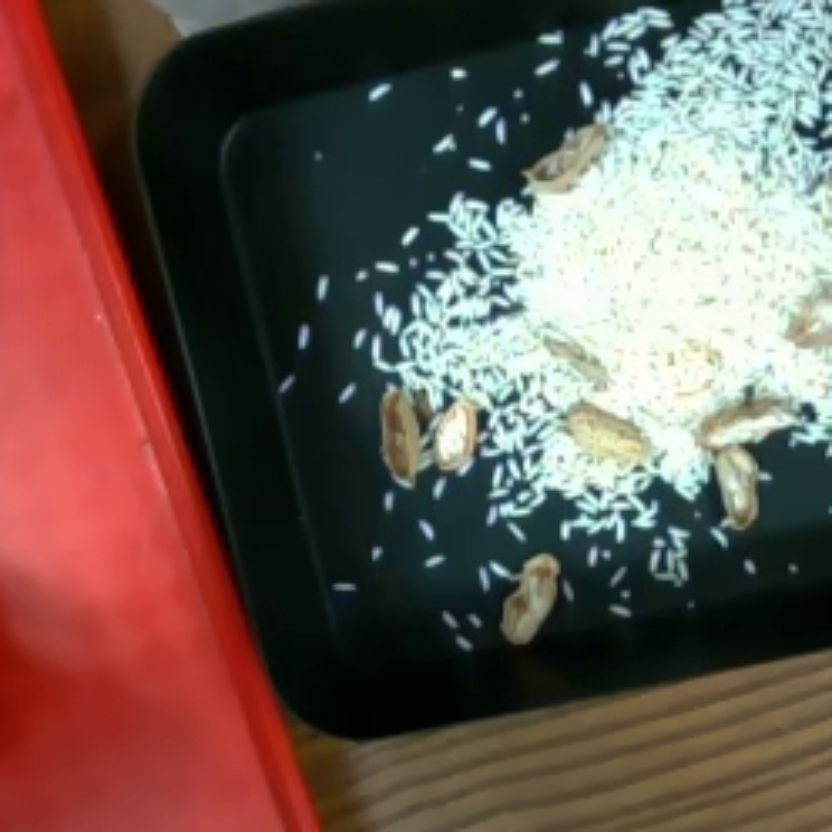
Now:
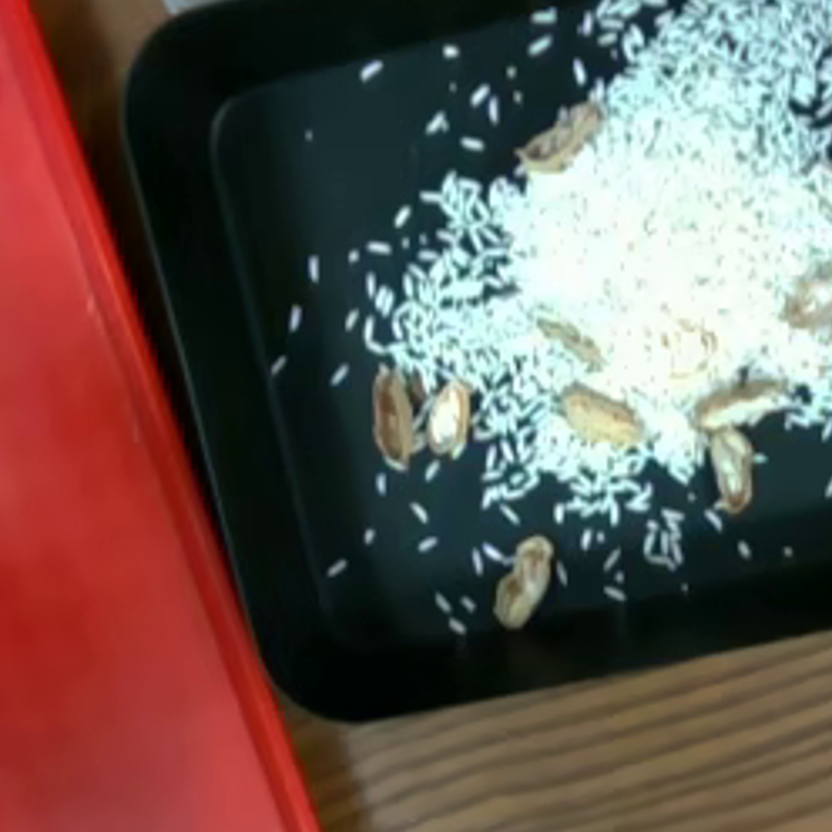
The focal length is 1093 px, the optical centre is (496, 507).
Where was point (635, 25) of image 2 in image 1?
[641, 47]
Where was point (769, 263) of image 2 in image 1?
[775, 283]
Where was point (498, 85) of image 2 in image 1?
[505, 107]
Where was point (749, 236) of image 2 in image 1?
[755, 256]
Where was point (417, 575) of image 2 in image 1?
[424, 592]
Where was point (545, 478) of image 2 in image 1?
[551, 495]
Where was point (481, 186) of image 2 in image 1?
[488, 206]
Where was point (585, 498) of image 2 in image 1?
[591, 515]
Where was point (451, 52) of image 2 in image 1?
[458, 74]
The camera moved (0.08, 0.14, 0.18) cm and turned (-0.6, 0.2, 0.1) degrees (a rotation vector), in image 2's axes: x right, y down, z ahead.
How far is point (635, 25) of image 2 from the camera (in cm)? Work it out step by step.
In image 1: (641, 47)
Lens distortion: small
Without the rotation = (641, 47) rotated by (0.6, -0.2, -0.1) degrees = (637, 33)
Parallax in y = 33 − 25 = 8 px, too small to triangulate
Depth by eye ≈ 29.5 cm
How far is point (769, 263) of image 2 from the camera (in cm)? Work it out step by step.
In image 1: (775, 283)
Lens distortion: small
Without the rotation = (775, 283) rotated by (0.6, -0.2, -0.1) degrees = (771, 271)
Parallax in y = 271 − 263 = 8 px, too small to triangulate
Depth by eye ≈ 29.7 cm
